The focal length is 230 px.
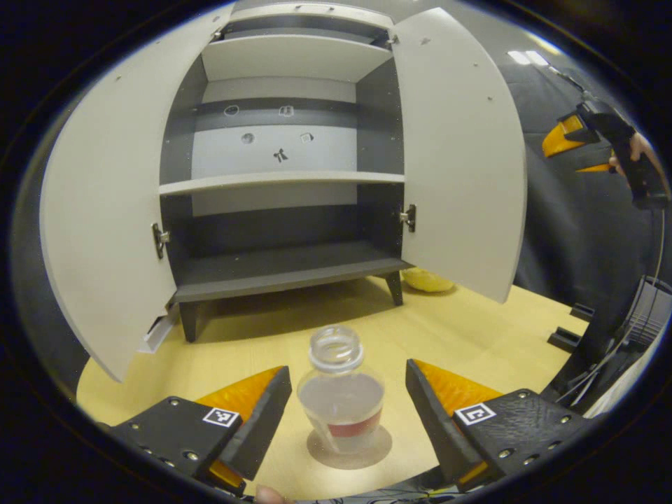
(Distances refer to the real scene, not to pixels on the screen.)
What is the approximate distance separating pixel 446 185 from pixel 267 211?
0.463m

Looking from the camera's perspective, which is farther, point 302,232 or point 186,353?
point 302,232

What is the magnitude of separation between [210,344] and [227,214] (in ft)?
1.248

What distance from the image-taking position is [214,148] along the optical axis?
19.97 inches

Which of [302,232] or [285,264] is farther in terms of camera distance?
[302,232]

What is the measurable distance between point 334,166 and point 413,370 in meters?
0.682

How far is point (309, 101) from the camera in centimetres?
56.7

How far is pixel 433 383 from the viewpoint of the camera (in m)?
0.099

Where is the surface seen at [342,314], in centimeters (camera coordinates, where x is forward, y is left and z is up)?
(48.1, -1.4, -15.9)

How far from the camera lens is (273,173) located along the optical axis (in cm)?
34.6

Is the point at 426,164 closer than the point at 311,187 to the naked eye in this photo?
Yes

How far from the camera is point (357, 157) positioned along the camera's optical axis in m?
0.671

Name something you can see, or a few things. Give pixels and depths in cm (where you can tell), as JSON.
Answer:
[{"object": "cabinet", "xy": [281, 210], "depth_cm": 61.5}, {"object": "wooden table", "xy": [473, 336], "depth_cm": 36.5}, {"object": "round coaster", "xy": [367, 456]}]

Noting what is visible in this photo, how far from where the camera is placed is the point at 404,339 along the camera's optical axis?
385mm

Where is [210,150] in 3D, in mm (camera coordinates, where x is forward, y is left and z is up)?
(504, 360, 330)

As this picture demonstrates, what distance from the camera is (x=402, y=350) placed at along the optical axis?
1.166 ft

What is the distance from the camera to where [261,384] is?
0.108 m

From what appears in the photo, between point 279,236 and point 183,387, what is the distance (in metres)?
0.509
